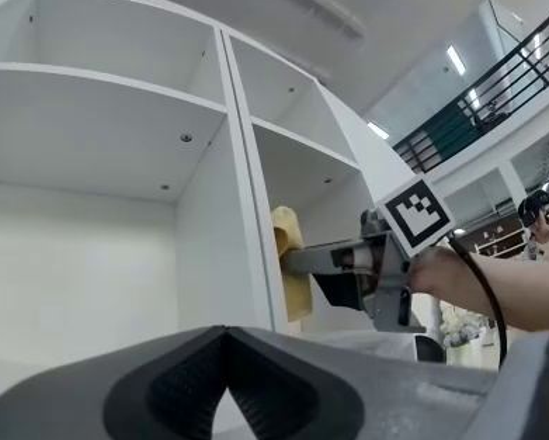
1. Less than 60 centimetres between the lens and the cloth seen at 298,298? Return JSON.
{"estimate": true}
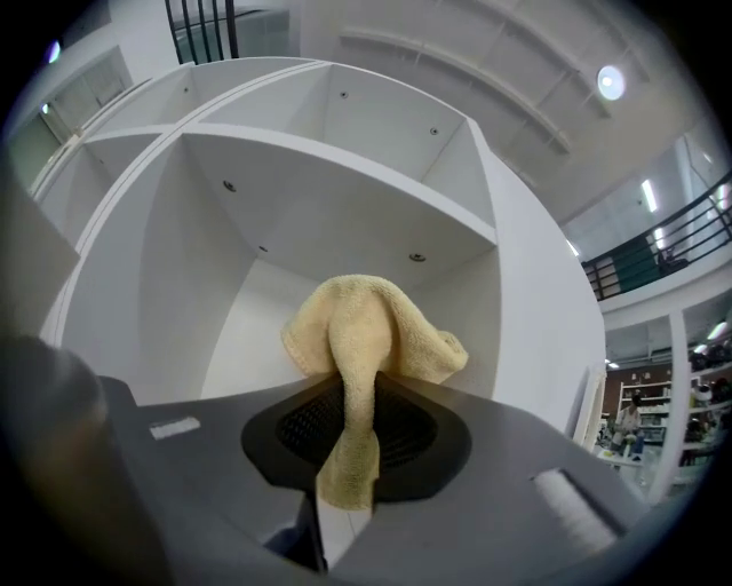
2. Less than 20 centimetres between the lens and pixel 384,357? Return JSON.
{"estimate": true}
